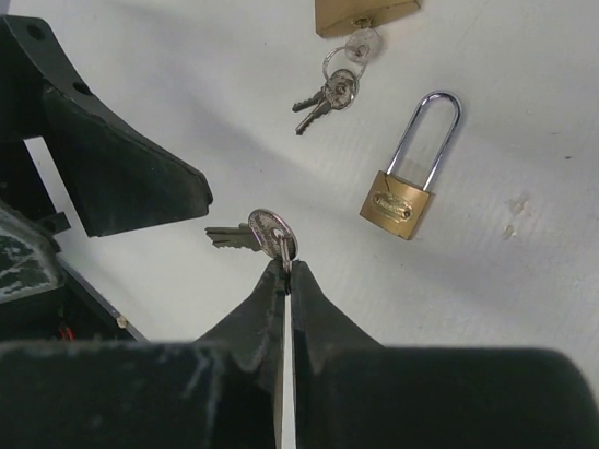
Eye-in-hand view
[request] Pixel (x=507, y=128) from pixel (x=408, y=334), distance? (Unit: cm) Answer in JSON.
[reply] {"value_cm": 11.2}
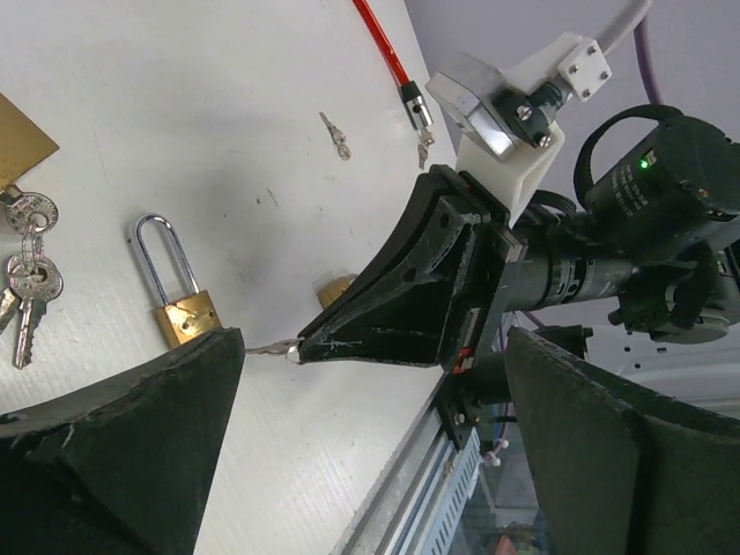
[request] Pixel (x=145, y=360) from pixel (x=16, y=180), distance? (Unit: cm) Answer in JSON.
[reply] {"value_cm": 9.5}
